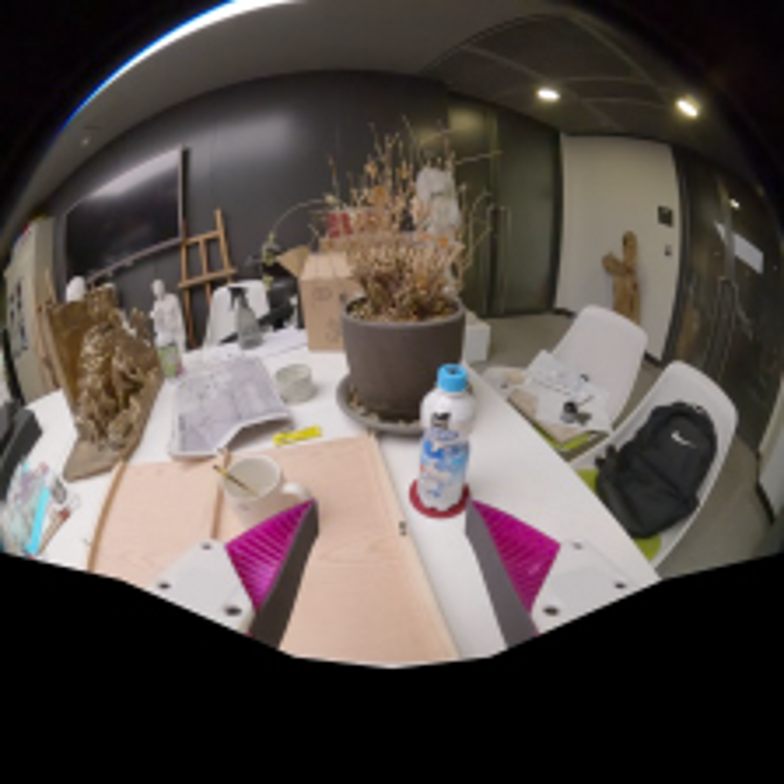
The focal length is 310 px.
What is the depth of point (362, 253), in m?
0.490
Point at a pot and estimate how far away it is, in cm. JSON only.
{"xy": [390, 365], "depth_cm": 48.5}
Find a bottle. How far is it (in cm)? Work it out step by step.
Location: (446, 411)
Opposite edges: (423, 436), (465, 438)
Apparent size = sqrt((465 - 423)^2 + (438 - 436)^2) = 42 px
Real size ≈ 4.7 cm
Distance = focal length * real size / apparent size = 310 * 4.7 / 42 = 34.7 cm
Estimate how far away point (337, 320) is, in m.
0.808
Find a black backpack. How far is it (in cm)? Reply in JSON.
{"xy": [631, 491], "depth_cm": 63.3}
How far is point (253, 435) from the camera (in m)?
0.547
